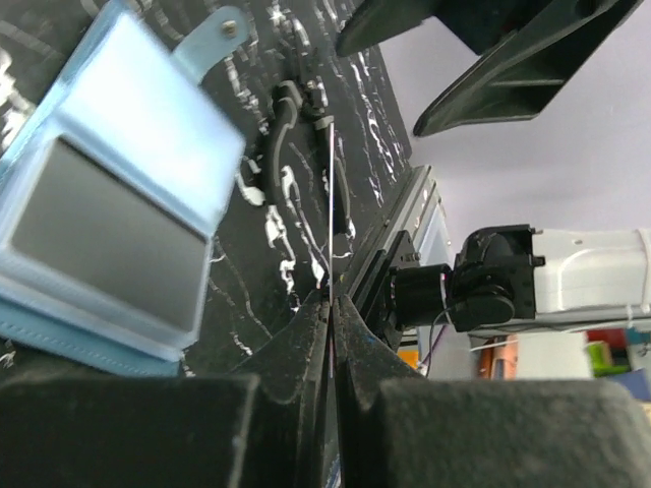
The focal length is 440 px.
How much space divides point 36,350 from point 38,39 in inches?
4.98

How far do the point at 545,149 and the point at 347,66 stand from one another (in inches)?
12.54

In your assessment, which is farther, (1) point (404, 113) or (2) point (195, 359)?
(1) point (404, 113)

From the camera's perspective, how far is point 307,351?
0.092m

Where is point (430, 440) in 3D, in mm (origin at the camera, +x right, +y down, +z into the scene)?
(7, 14, 31)

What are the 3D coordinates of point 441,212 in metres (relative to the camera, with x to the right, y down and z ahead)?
(0.190, -0.050, 0.709)

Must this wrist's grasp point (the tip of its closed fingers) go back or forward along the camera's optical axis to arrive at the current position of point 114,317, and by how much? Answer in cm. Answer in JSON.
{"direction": "forward", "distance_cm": 2.5}

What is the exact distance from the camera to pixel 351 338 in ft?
0.323

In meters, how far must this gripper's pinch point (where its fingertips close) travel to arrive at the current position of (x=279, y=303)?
0.156

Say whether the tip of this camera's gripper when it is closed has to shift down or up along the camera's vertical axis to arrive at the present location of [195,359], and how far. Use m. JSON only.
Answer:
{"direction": "down", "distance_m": 0.041}

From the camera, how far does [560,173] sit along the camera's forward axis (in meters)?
0.614

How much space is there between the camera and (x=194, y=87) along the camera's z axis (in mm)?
236

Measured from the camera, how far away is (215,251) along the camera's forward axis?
0.255 metres

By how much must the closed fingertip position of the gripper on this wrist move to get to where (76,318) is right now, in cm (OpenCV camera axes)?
(-9.4, 0.9, 1.5)

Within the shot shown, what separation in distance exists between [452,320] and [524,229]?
10.8 centimetres

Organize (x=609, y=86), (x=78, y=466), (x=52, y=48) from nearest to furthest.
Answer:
(x=78, y=466) < (x=52, y=48) < (x=609, y=86)

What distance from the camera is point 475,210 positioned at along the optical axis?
0.692m

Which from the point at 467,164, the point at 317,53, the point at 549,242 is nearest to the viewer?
the point at 549,242

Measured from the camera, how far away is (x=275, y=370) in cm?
8.0

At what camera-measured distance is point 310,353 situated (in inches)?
3.54

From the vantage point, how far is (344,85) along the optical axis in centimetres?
45.7

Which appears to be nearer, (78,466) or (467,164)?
(78,466)

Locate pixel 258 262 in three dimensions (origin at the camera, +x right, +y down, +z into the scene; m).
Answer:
(-0.043, 0.012, 0.287)

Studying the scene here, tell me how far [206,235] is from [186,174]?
3.3 cm

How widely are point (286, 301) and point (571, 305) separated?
248mm

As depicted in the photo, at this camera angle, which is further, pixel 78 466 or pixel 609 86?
pixel 609 86

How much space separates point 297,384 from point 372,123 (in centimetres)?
47.6
